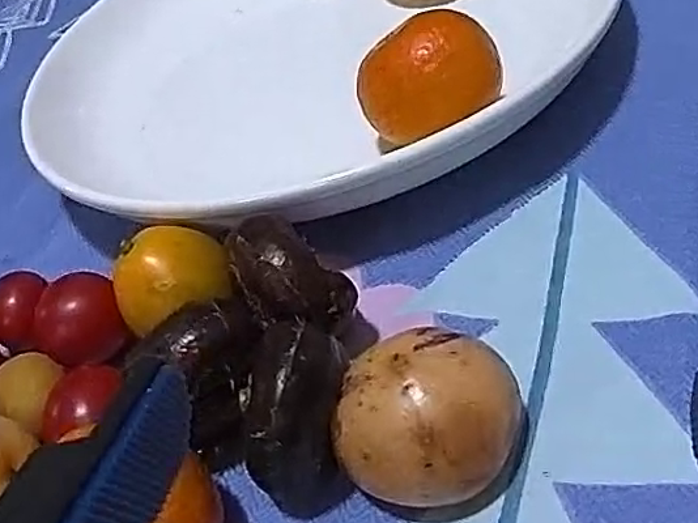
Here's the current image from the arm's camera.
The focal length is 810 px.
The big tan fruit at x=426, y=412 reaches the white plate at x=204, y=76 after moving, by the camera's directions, 104 millimeters left, 90 millimeters up and 187 millimeters forward.
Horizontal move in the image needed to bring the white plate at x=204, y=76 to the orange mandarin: right.
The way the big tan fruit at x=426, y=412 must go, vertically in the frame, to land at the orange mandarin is up.
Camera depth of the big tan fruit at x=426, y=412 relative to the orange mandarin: closer.
